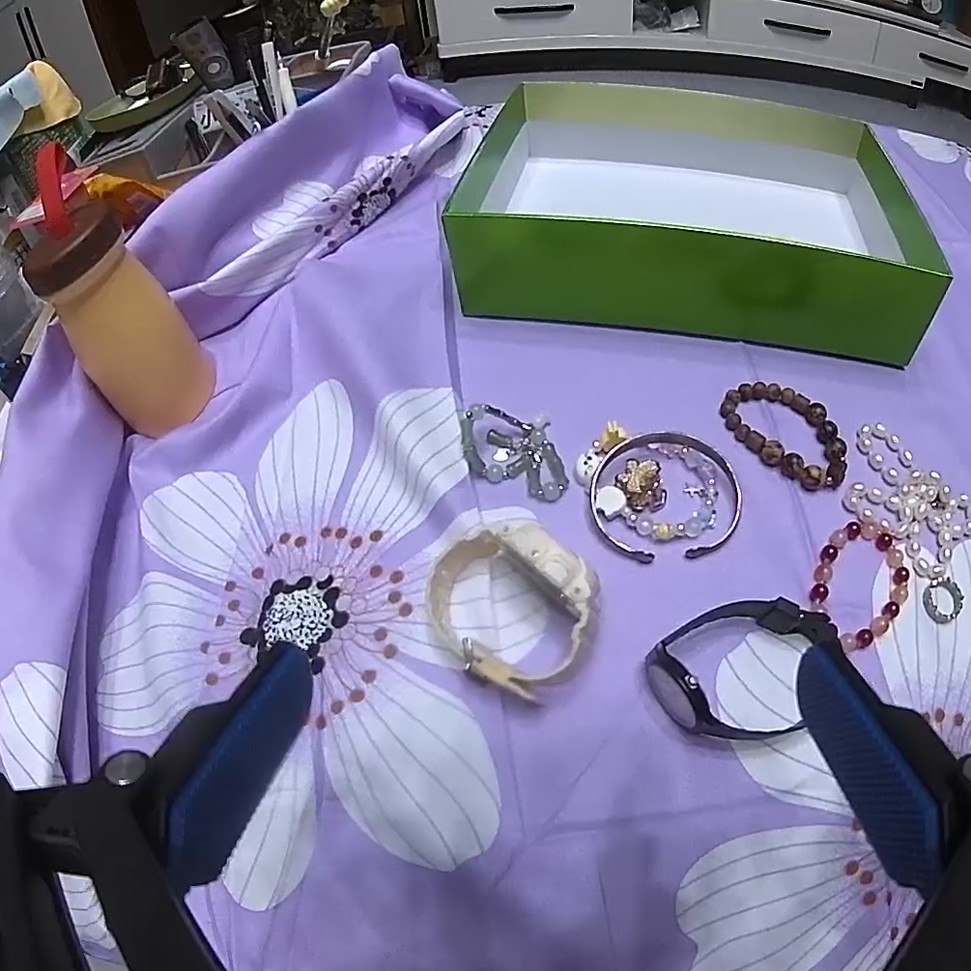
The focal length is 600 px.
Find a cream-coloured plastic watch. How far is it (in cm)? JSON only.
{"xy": [554, 570], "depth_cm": 21.2}
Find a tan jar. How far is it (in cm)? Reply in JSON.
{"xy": [129, 339], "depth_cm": 25.4}
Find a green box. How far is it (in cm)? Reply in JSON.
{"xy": [801, 261], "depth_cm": 26.5}
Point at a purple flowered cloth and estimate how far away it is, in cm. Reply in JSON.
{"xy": [452, 853], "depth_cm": 19.0}
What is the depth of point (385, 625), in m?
0.24
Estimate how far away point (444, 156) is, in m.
0.45
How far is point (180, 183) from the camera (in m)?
0.39
